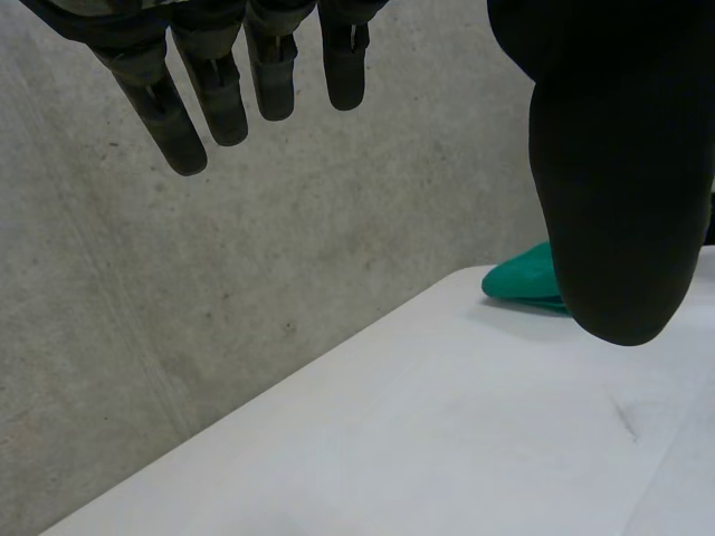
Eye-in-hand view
- Tell me how far it is between the surface at 144,197 and the point at 522,279. [inches]
- 21.8 in
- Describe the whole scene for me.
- A white, flat surface with a rounded corner stands above a mottled grey floor. A green object rests near the far edge of the surface, partly hidden. Dark robotic fingers reach into the view from the top.
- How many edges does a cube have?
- A cube has twelve edges.
- From where this photo was taken, how far away is the surface at 144,197? [inches]
- 24.5 in
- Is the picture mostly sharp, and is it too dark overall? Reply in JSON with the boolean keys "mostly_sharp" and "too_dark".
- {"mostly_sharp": false, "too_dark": false}
- Could you estimate how far the surface at 515,231 is from the camera? [inches]
- 44.7 in
- How far does the camera sit from the point at 522,279? [inches]
- 24.9 in
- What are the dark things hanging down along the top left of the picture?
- Robot hand fingers
